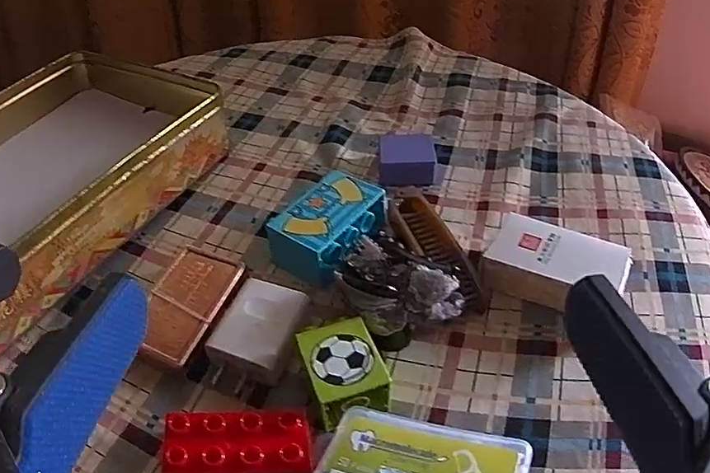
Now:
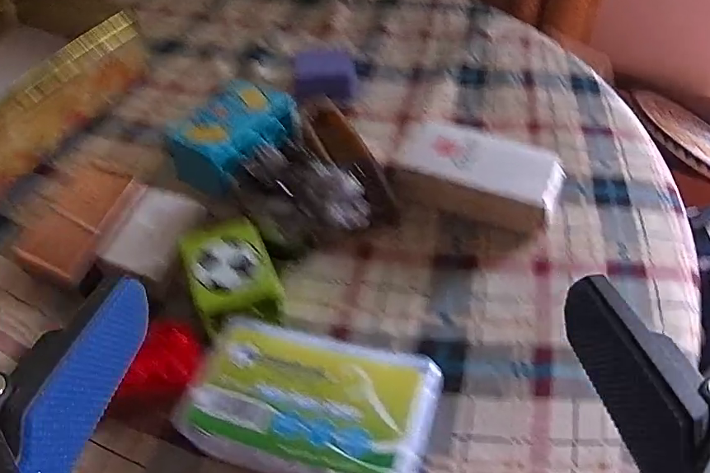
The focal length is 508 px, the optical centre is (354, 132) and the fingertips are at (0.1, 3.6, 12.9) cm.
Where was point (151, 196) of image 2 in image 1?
[252, 284]
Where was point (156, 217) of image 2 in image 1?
[262, 307]
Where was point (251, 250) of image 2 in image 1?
[363, 345]
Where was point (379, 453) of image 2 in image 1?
out of view
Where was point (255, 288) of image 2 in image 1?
[366, 378]
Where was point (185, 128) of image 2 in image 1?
[283, 218]
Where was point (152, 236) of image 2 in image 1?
[261, 326]
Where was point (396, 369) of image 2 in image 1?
[498, 451]
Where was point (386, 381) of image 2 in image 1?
[489, 462]
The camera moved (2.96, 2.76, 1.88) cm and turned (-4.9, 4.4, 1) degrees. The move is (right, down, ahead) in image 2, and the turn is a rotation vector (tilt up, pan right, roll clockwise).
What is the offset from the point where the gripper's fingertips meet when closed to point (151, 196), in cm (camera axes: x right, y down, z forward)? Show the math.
Match in image 1: (252, 284)
Lens distortion: too large to triangulate
Depth: about 22.9 cm
Right of the camera: about -9.8 cm
Down from the camera: about 3.1 cm
From the fingertips = (right, down, depth) - fingertips = (-9.8, 3.1, 22.9) - (0.1, 3.6, 12.9) = (-9.9, -0.5, 10.0) cm
Is that point where the fingertips would close? no
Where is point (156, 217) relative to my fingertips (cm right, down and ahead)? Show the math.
Match in image 1: (262, 307)
Lens distortion: too large to triangulate
Depth: about 21.9 cm
Right of the camera: about -9.1 cm
Down from the camera: about 3.9 cm
From the fingertips = (right, down, depth) - fingertips = (-9.1, 3.9, 21.9) - (0.1, 3.6, 12.9) = (-9.2, 0.3, 9.0) cm
Is that point where the fingertips would close? no
